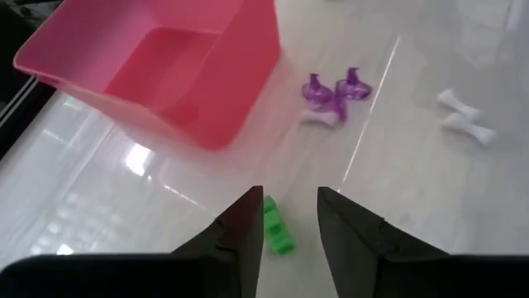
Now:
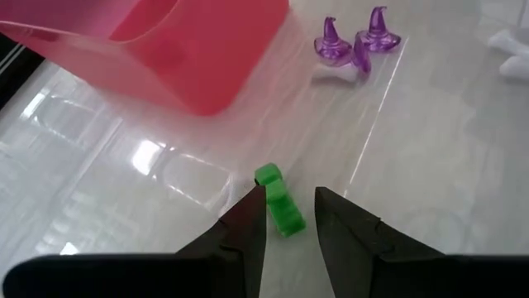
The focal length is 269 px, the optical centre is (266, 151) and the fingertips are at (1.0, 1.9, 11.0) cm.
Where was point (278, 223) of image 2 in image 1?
[273, 244]
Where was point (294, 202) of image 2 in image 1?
[286, 227]
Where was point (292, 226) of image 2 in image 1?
[284, 247]
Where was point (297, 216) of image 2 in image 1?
[289, 239]
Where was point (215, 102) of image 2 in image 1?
[218, 138]
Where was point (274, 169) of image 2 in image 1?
[270, 201]
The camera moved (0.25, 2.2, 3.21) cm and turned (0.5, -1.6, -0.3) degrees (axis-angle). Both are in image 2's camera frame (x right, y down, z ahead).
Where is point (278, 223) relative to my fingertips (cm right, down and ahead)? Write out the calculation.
Match in image 1: (273, 244)
Lens distortion: small
Corrected for the turn = (273, 244) rotated by (-0.5, 1.6, 0.3) degrees = (280, 247)
Parallax in y = 247 − 223 = 24 px
Pixels from centre = 247 − 151 = 96 px
Depth = (focal length × move down − pixels from centre × move ahead) / parallax = (269 × 2.2 − 96 × 3.21) / 24 = (591.8 − 308.16) / 24 = 283.64 / 24 = 11.8 cm
Right of the camera = (x − centre x) × depth / focal length = (278 − 266) × 11.8 / 269 = 0.5 cm
Down from the camera = (y − centre y) × depth / focal length = (223 − 151) × 11.8 / 269 = 3.2 cm
Offset = (right, down, depth) − fingertips = (0.5, 3.2, 11.8) − (1.0, 1.9, 11.0) = (-0.5, 1.3, 0.8) cm
Is that point where the fingertips would close? maybe
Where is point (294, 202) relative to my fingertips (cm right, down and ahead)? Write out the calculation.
Match in image 1: (286, 227)
Lens distortion: small
Corrected for the turn = (286, 227) rotated by (-0.5, 1.6, 0.3) degrees = (293, 230)
Parallax in y = 230 − 202 = 28 px
Pixels from centre = 230 − 151 = 79 px
Depth = (focal length × move down − pixels from centre × move ahead) / parallax = (269 × 2.2 − 79 × 3.21) / 28 = (591.8 − 253.59) / 28 = 338.21 / 28 = 12.1 cm
Right of the camera = (x − centre x) × depth / focal length = (294 − 266) × 12.1 / 269 = 1.3 cm
Down from the camera = (y − centre y) × depth / focal length = (202 − 151) × 12.1 / 269 = 2.3 cm
Offset = (right, down, depth) − fingertips = (1.3, 2.3, 12.1) − (1.0, 1.9, 11.0) = (0.3, 0.4, 1.1) cm
Is that point where the fingertips would close? maybe
